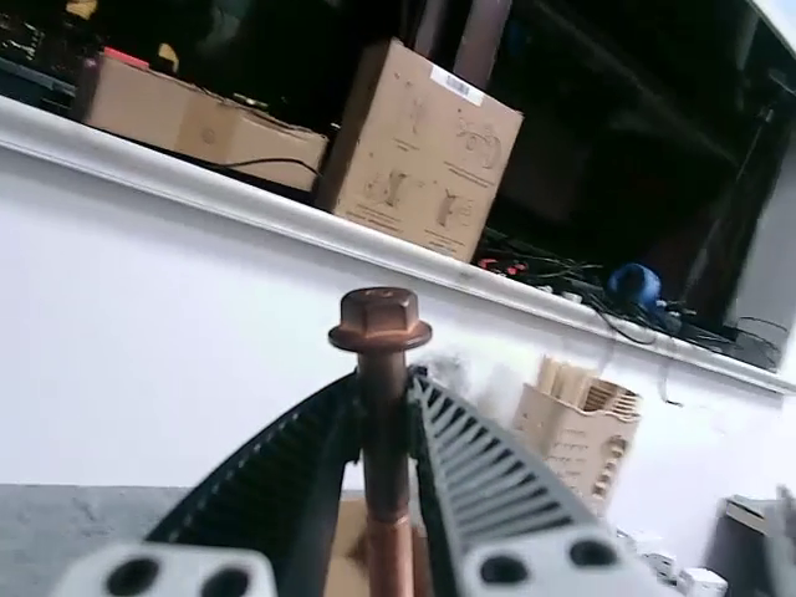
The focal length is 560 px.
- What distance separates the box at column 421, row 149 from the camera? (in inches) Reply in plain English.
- The box at column 421, row 149 has a depth from the camera of 27.3 inches.
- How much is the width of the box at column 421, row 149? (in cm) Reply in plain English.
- The width across the box at column 421, row 149 works out to 22.5 centimetres.
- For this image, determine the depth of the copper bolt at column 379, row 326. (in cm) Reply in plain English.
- The range from the camera to the copper bolt at column 379, row 326 is 12.1 centimetres.
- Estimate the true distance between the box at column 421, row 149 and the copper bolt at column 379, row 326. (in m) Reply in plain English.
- The distance from the box at column 421, row 149 to the copper bolt at column 379, row 326 is 0.606 metres.
